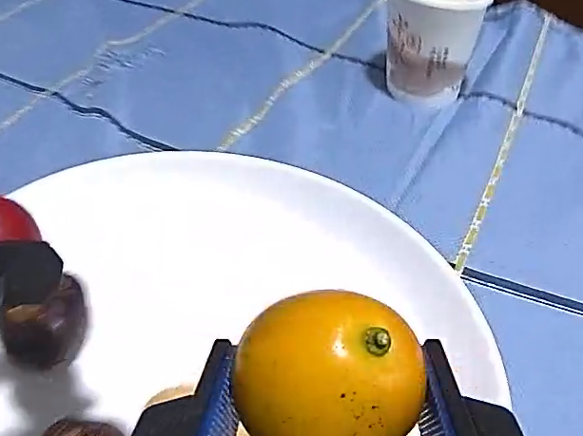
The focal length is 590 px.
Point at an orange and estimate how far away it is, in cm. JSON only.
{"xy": [328, 373], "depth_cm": 9.4}
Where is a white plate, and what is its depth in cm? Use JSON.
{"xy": [181, 244], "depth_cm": 27.3}
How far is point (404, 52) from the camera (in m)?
0.38
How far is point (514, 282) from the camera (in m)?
0.29
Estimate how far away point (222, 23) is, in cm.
47.8
